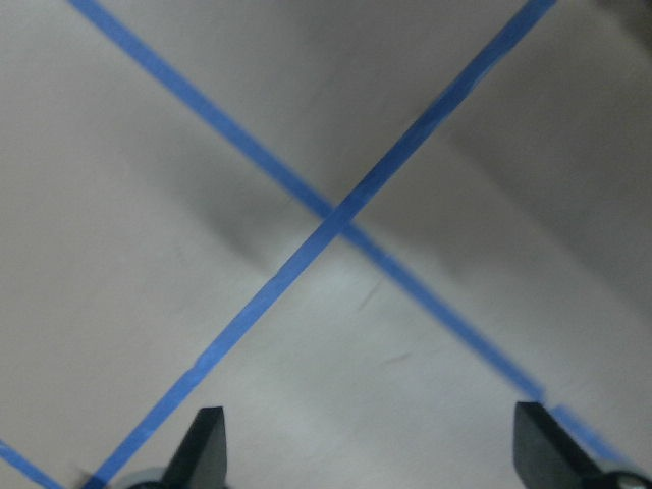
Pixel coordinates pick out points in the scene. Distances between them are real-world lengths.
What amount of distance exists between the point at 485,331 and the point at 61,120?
251mm

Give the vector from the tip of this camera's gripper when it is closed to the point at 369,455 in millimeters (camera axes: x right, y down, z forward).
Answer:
(11, 64, 114)

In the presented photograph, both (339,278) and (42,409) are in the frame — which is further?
(42,409)

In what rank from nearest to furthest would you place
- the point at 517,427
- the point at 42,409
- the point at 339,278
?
the point at 517,427, the point at 339,278, the point at 42,409

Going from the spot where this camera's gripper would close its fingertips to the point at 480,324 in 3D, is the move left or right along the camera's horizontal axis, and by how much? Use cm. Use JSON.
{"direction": "right", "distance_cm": 7.0}

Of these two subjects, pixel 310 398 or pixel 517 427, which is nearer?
pixel 517 427

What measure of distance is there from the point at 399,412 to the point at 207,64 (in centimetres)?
21.4

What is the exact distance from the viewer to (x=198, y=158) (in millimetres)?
246

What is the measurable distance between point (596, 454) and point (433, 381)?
0.10 meters

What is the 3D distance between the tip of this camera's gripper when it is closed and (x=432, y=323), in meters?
0.11

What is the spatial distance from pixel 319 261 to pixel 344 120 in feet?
0.24

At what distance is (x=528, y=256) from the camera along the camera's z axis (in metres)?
0.25

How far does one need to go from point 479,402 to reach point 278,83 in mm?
205

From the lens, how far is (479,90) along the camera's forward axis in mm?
233

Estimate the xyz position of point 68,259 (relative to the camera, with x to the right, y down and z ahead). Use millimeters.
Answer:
(-142, 7, 259)

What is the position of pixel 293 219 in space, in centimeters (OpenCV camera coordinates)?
(-1.8, -1.4, 25.0)

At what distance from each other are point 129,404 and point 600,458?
27.2 cm

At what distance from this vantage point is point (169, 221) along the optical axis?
0.25 meters

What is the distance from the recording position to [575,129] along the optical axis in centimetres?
22.9

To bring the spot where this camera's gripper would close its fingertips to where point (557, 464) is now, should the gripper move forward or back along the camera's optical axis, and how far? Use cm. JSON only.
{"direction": "back", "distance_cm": 4.4}

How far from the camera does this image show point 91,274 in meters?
0.26

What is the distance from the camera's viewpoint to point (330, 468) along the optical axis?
0.28m

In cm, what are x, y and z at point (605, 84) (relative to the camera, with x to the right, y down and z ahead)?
(13.0, -7.7, 22.2)

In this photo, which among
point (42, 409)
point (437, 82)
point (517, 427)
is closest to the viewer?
point (517, 427)

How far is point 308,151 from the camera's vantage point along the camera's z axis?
0.24 meters

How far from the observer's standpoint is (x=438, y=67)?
9.17 inches
